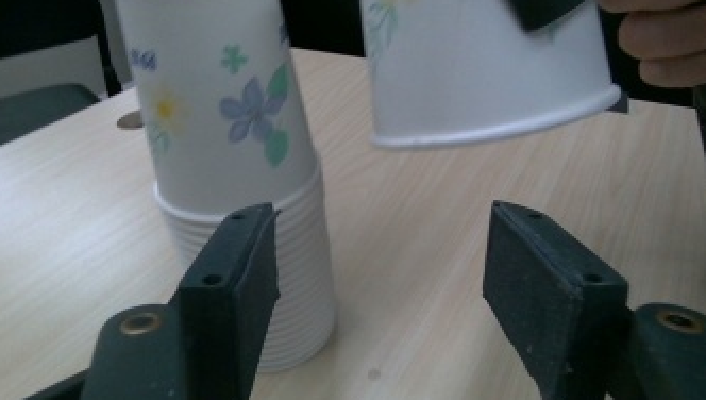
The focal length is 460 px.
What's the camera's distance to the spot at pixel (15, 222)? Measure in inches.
approximately 13.7 inches
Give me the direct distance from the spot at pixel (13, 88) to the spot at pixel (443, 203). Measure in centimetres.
approximately 148.0 centimetres
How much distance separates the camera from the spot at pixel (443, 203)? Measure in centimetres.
approximately 34.3 centimetres
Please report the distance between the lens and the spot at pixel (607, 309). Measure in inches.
approximately 2.7 inches
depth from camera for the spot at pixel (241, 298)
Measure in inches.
approximately 3.0 inches
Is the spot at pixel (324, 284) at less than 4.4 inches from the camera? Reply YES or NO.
NO
